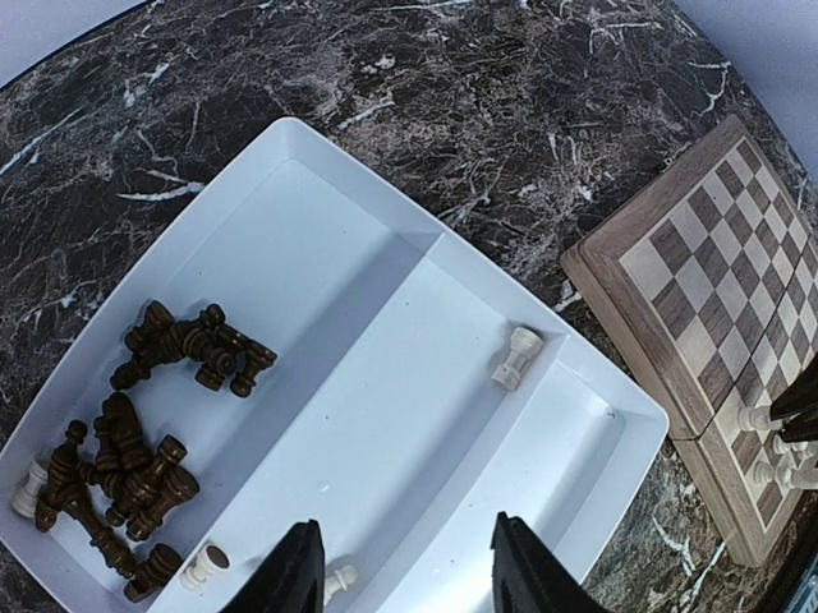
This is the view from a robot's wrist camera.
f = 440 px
### Distance between end-effector fingertips and the board seen at (697, 275)? Round it.
26 centimetres.

### How far must the jaws travel forward to reach the level of the white divided tray seen at (378, 433)? Round it.
11 centimetres.

### The white divided tray seen at (378, 433): left or right of the hand?
Left.

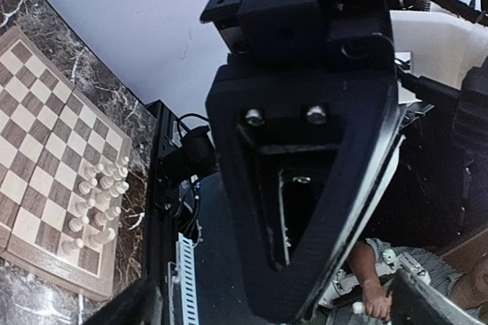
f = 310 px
### Distance between end-effector fingertips and the board seen at (51, 134)? Round it.
38 centimetres.

